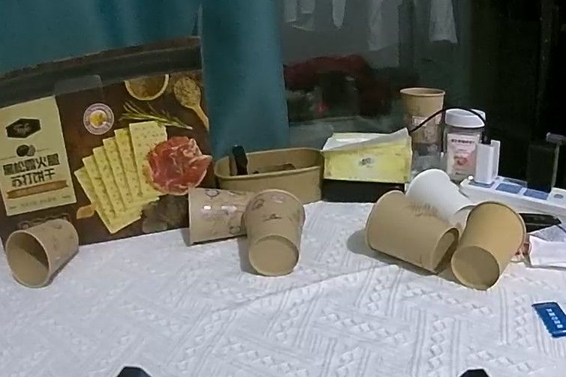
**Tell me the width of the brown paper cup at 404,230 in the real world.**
6.3 cm

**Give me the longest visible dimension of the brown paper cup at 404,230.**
9.4 cm

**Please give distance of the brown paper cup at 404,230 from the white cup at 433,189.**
9.9 cm

